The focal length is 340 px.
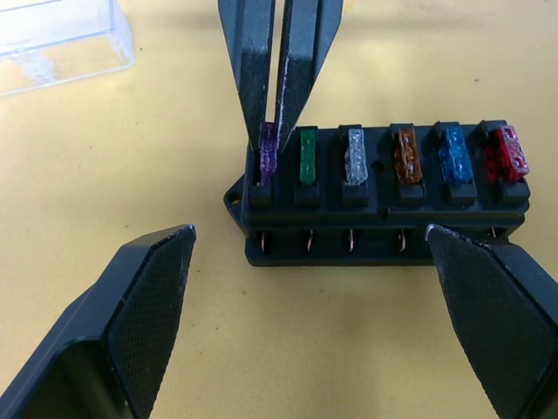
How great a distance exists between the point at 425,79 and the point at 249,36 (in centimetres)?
10.8

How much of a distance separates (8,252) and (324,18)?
0.15 m

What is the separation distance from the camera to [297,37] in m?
0.10

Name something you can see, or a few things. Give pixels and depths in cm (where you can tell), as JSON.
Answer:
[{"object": "fuse box", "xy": [384, 209], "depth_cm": 11.0}, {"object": "clear cover", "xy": [61, 39]}, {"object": "purple fuse", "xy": [268, 157], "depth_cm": 11.0}]

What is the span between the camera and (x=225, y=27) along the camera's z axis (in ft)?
0.31

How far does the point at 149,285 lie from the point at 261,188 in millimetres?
50

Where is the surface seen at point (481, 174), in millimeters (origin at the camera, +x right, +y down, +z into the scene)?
(67, -11, 111)

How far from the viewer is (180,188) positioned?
14.7cm

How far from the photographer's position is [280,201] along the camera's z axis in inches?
4.43

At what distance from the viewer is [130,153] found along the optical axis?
15.9cm

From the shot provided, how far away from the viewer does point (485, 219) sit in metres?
0.11

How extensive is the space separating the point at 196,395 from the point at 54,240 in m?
0.09

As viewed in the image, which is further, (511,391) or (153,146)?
(153,146)

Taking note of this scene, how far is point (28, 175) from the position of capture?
0.16 metres

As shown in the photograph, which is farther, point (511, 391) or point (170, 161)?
point (170, 161)

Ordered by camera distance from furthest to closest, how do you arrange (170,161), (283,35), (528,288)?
(170,161), (283,35), (528,288)

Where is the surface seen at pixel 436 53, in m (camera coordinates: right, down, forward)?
(0.081, -0.080, 0.173)

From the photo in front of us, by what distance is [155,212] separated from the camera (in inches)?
5.63
